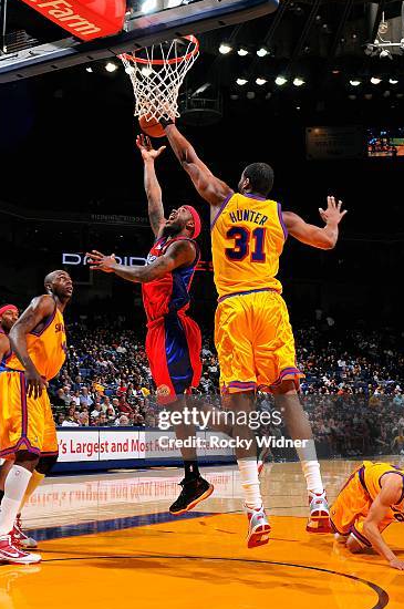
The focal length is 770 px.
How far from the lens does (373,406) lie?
1854cm

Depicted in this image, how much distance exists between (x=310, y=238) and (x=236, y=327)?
2.77 ft

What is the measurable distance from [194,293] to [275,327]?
24873mm

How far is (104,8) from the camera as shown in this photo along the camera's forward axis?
6145 mm

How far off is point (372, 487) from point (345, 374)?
1959 cm

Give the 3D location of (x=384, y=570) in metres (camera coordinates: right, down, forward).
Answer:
(1.20, 1.75, 5.03)

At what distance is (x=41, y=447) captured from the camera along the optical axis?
226 inches

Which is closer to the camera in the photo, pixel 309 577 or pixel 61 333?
pixel 309 577

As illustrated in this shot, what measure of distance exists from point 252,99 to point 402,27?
7192 mm

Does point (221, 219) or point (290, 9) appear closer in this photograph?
point (221, 219)

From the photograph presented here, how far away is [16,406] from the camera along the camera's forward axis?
18.5ft

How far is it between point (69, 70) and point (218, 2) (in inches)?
630

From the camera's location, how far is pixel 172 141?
564cm

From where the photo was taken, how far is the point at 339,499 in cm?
598

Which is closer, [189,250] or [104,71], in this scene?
[189,250]

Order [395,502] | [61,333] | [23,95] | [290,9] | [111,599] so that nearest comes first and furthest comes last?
[111,599], [395,502], [61,333], [290,9], [23,95]

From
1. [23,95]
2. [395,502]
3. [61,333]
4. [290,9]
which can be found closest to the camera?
[395,502]

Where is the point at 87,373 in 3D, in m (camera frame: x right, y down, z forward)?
(-2.96, 1.79, 19.85)

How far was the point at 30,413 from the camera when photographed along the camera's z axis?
562cm

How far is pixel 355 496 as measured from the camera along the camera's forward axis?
5.77 m

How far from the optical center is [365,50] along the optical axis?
1917cm

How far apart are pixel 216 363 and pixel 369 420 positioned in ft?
18.8

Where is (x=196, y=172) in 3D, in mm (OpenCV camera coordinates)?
(-39, -928, 5391)
